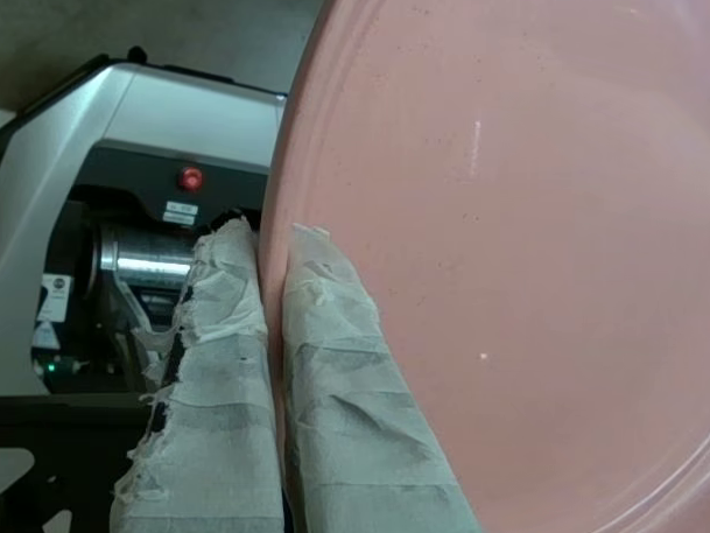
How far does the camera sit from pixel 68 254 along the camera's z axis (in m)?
0.87

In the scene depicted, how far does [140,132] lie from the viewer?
0.84 metres

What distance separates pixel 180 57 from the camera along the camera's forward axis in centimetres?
108.8

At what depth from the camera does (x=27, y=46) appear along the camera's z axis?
3.187 ft

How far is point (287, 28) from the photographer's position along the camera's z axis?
116.9cm

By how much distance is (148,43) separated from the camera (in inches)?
41.63

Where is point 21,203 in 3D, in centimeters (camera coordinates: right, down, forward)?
(-37.4, -7.2, 79.9)

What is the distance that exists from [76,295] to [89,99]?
245 millimetres

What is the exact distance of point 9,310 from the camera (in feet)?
2.69

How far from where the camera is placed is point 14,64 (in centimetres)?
96.8

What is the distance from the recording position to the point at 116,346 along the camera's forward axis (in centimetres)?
88.5

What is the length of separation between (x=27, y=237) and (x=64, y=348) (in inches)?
6.85

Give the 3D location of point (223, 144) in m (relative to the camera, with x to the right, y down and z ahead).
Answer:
(-0.159, -0.146, 0.898)

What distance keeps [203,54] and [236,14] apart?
2.99 inches

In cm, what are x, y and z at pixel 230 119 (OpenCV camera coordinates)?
(-15.0, -17.4, 89.5)

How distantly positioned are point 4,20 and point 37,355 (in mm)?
453
